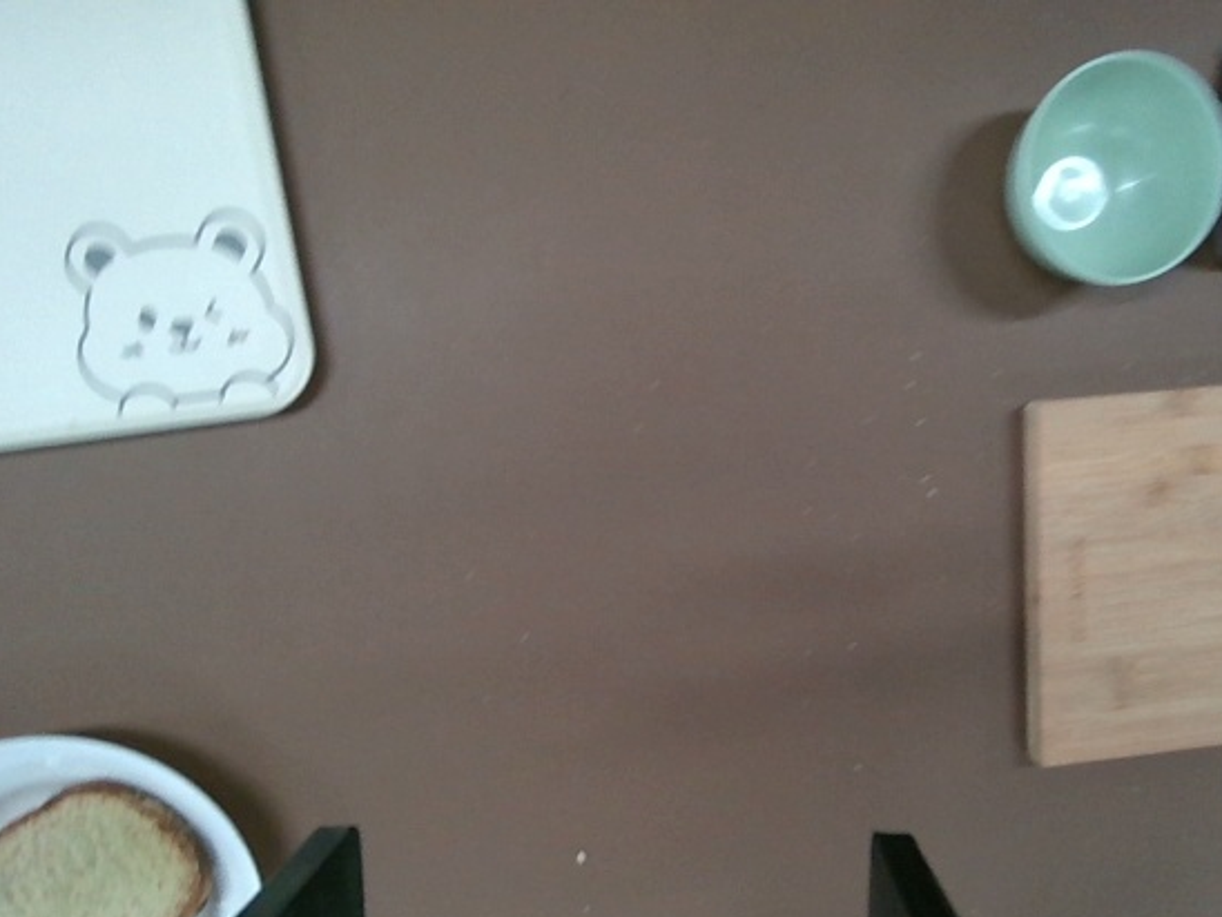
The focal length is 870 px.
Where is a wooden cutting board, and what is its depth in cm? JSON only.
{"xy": [1203, 578], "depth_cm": 55.1}
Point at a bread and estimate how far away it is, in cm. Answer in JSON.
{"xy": [92, 875], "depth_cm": 47.7}
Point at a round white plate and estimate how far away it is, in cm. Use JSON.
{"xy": [14, 775], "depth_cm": 48.8}
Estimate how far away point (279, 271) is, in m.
0.476
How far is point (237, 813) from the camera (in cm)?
53.0
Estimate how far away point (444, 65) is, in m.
0.472
